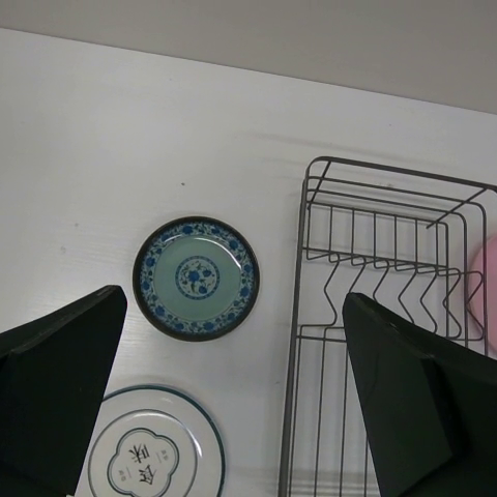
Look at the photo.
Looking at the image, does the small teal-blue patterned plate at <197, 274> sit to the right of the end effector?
nope

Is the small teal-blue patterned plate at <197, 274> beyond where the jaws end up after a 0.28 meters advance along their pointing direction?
nope

